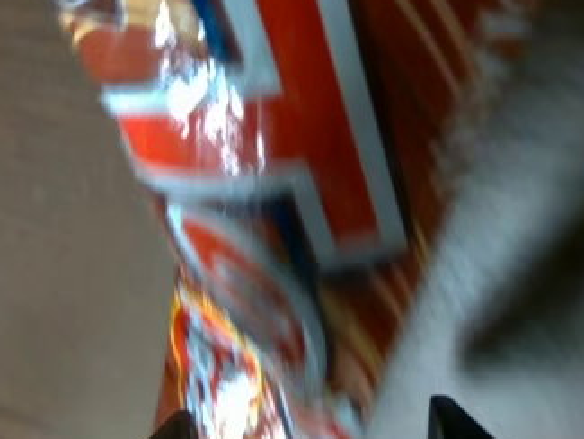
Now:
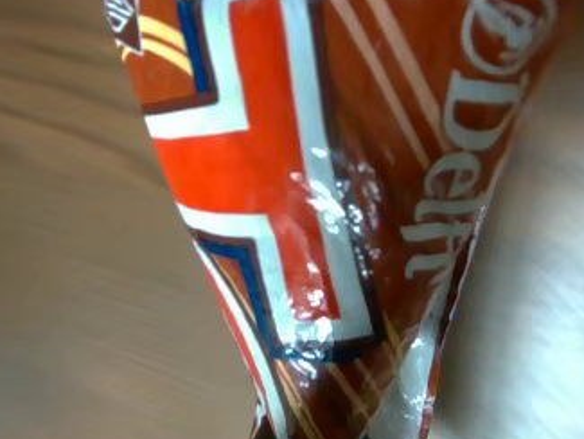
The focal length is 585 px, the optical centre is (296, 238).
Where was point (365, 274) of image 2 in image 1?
moved
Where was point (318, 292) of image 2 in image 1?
moved
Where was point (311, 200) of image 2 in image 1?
moved
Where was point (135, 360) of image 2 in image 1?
out of view
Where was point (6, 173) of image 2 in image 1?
out of view
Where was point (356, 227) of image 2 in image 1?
moved
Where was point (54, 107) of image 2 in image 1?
out of view
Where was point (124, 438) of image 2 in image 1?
out of view
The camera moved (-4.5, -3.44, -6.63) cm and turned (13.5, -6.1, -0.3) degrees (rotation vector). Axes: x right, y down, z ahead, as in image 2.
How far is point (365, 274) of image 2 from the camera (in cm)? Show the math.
In image 1: it moved, so can't triangulate
Depth by eye ≈ 5.8 cm
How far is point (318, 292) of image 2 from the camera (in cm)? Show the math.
In image 1: it moved, so can't triangulate
Depth by eye ≈ 5.9 cm
